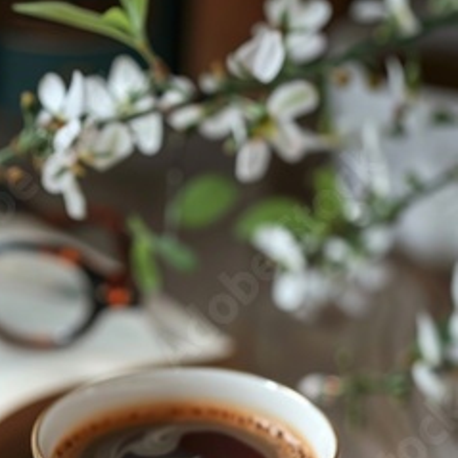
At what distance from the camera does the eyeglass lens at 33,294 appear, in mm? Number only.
874
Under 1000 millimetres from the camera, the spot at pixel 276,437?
Yes.
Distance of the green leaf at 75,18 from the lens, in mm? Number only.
624
